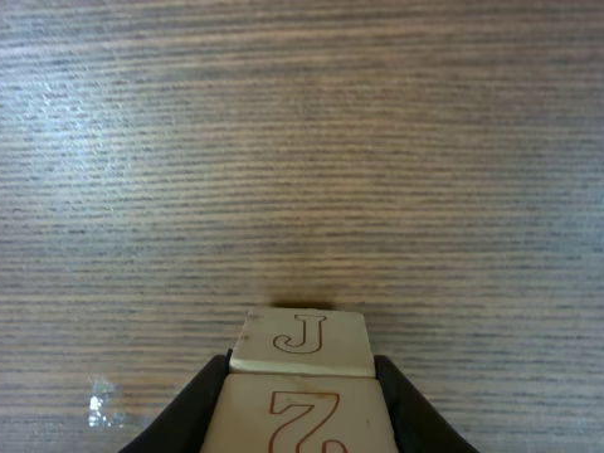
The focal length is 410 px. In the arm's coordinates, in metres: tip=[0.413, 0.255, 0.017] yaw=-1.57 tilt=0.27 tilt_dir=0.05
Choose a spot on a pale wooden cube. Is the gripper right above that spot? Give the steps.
Pale wooden cube: pixel (283, 414)
Where the gripper would land: (301, 328)
Error right in the image ≈ -0.003 m
Error up in the image ≈ 0.007 m (measured parallel to the ground, though from here the point appears below the landing spot)
Image right, in the arm's axes = (cos(yaw), sin(yaw)) = (cos(-1.57), sin(-1.57)) = (0.001, -1.000)
Image up, in the arm's axes = (-sin(yaw), cos(yaw)) = (1.000, 0.001)
Move = error right × image right + error up × image up = -0.003 × (0.001, -1.000) + 0.007 × (1.000, 0.001) = (0.007, 0.003) m
New position = tip + move = (0.413, 0.255) + (0.007, 0.003) = (0.420, 0.258) m
Length of the move = √(0.007² + 0.003²) = 0.008 m
Lined up (within 0.02 m)? 0.008 < 0.02, so yes
